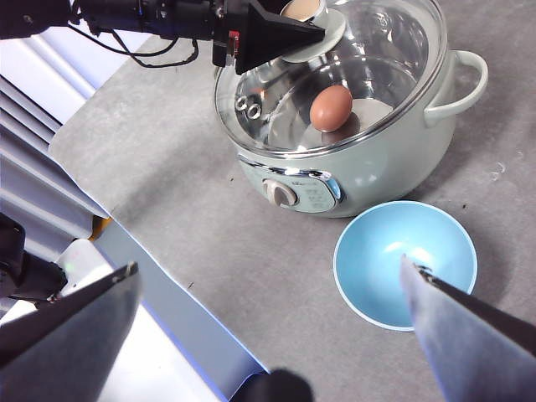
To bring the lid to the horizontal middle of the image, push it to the left.
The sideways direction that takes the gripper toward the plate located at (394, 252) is right.
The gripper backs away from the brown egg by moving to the left.
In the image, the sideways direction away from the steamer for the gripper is left.
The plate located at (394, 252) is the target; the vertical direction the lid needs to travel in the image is down.
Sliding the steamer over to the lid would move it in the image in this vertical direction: up.
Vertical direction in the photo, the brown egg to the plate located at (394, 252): down.
